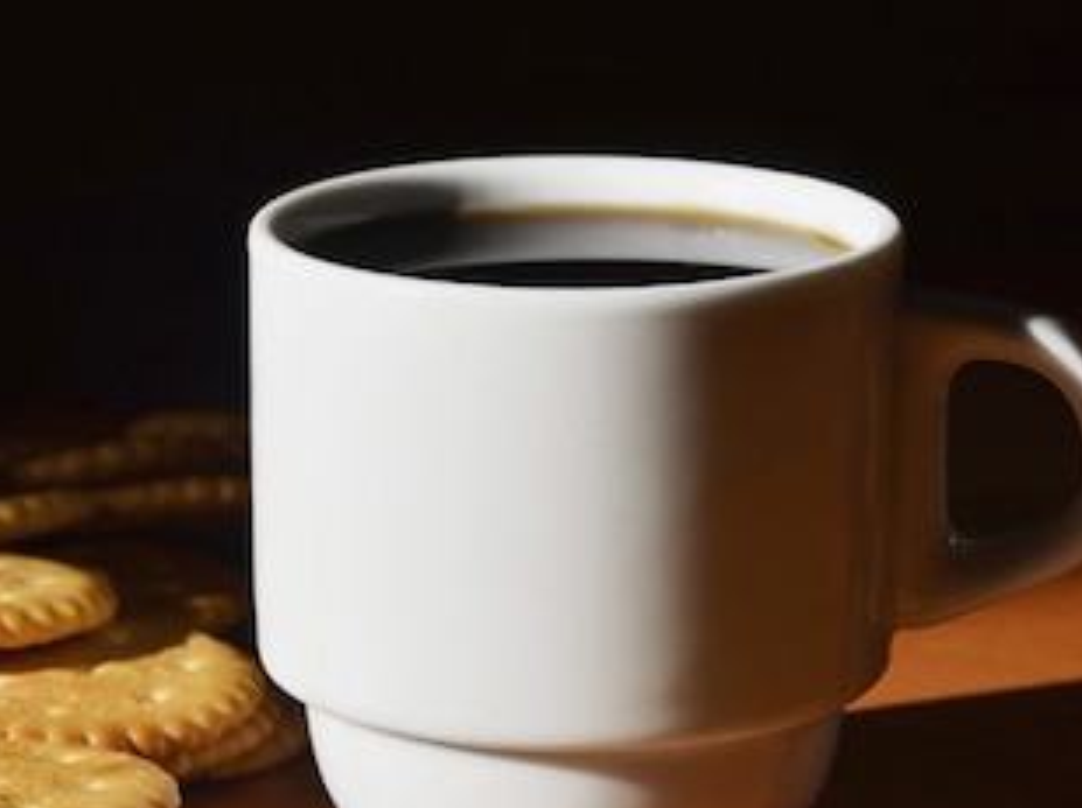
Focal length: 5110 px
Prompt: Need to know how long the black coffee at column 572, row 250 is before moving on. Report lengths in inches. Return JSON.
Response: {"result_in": 2.7}

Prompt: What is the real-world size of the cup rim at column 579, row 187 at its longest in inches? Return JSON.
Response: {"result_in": 3.2}

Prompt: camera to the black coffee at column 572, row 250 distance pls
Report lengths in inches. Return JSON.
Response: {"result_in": 25.6}

